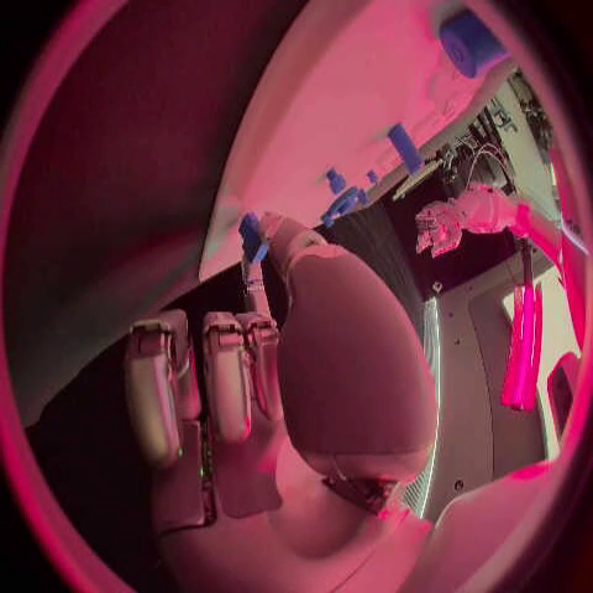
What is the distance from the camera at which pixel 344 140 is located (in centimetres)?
8.6

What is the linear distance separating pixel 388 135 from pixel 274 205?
112mm

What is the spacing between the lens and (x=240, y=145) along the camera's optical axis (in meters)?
0.064

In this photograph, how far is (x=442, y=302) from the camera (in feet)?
6.156

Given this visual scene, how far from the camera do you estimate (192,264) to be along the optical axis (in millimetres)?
137

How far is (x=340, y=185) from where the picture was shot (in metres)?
0.114

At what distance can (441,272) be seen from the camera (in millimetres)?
1942

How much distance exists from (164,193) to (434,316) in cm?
267.6

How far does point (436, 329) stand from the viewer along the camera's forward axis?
1.638 metres

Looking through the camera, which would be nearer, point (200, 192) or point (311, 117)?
point (311, 117)

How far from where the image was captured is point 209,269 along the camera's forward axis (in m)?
0.160

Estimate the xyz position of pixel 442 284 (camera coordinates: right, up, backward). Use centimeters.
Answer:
(233.9, 14.4, -196.4)

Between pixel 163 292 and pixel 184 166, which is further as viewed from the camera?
pixel 163 292

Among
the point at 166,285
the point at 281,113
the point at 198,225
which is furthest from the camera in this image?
the point at 166,285

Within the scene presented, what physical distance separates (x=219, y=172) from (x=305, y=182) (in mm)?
62

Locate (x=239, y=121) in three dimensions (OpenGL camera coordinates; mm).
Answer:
(-25, 64, -58)

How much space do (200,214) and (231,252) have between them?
71mm

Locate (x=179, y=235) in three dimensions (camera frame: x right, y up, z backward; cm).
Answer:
(-7.7, 3.3, -9.5)

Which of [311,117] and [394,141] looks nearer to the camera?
[311,117]

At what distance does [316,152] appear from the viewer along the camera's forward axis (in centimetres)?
8.4

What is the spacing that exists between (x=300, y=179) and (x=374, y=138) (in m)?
0.074

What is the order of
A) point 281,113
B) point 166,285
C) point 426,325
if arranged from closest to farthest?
point 281,113 → point 166,285 → point 426,325
